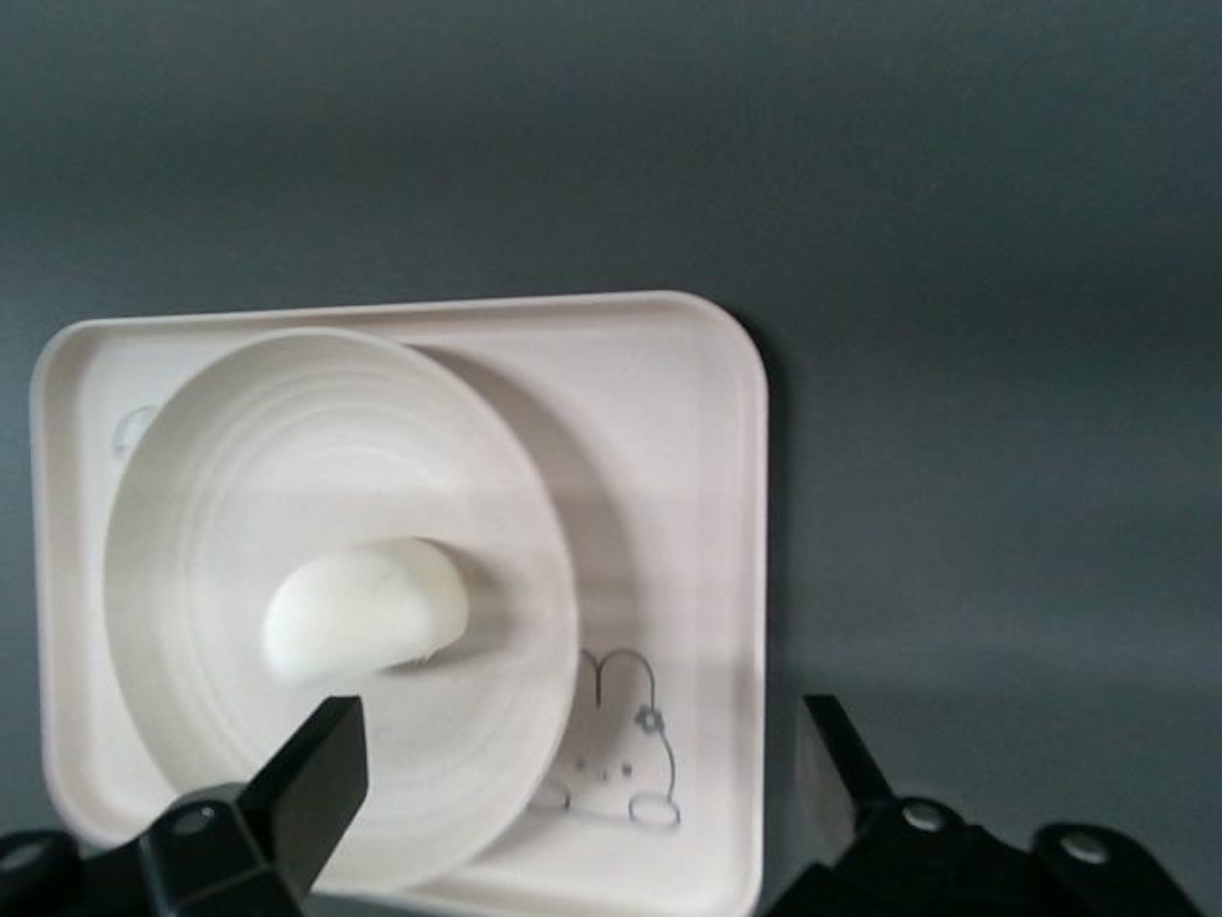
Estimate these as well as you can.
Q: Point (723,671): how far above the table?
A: 0.0 cm
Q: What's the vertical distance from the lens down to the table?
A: 25.2 cm
